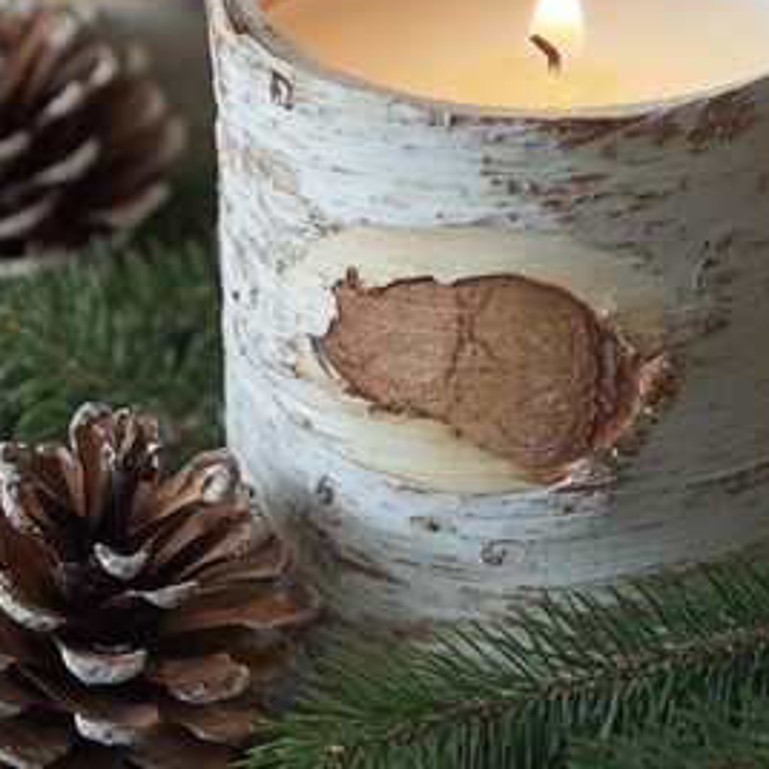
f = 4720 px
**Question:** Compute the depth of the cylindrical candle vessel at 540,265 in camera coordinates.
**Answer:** around 57.6 centimeters

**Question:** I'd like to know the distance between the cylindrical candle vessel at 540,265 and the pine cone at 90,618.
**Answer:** around 7.3 centimeters

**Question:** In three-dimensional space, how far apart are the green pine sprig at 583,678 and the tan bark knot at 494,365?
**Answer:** around 4.0 centimeters

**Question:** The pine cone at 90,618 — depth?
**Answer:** around 58.9 centimeters

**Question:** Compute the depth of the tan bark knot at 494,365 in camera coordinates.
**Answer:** around 58.3 centimeters

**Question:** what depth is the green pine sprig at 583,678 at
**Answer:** around 58.0 centimeters

